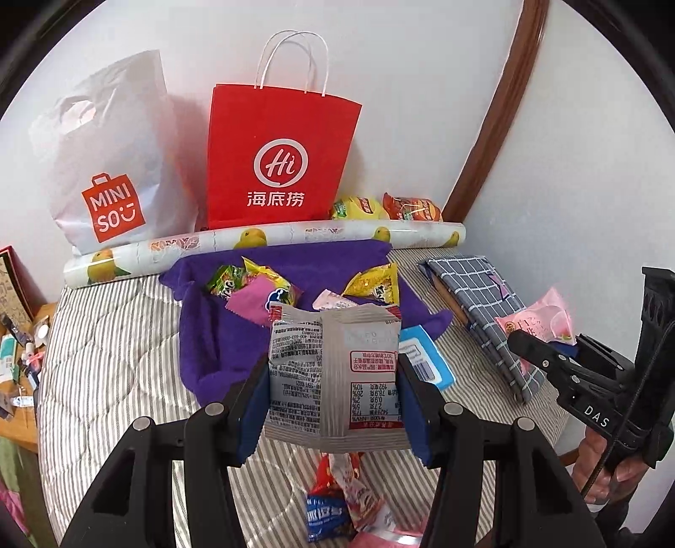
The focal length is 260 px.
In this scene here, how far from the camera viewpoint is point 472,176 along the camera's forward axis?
641 mm

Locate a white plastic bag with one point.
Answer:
(110, 160)

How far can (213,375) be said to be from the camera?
0.746 ft

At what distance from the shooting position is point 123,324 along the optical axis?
26.8cm

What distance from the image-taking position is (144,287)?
1.052 feet

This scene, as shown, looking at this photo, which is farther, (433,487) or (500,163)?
(500,163)

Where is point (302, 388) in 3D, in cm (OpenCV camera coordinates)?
(-1.3, 3.9, 10.2)

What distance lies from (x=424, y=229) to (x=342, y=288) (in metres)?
0.272

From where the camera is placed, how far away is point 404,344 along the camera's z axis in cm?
29.0

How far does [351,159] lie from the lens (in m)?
0.523

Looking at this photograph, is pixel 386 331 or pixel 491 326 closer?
pixel 386 331

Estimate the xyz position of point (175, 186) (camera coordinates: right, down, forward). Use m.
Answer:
(-0.233, -0.157, 0.307)

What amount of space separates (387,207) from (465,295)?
1.009ft

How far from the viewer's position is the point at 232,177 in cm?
34.5

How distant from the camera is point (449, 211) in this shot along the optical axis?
0.749 meters

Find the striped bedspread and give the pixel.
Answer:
[110,363]

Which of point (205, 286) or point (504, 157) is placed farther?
point (504, 157)

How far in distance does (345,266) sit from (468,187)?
52.9 centimetres

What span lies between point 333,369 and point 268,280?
0.197 meters

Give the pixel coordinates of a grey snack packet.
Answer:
[333, 375]
